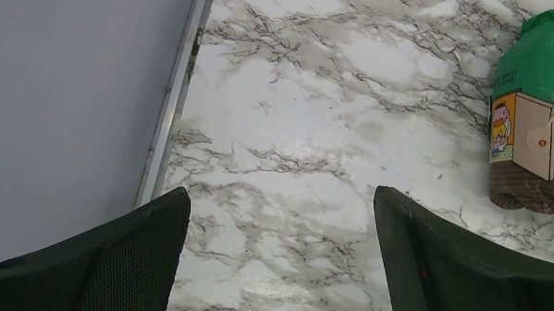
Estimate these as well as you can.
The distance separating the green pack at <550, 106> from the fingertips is 23cm.
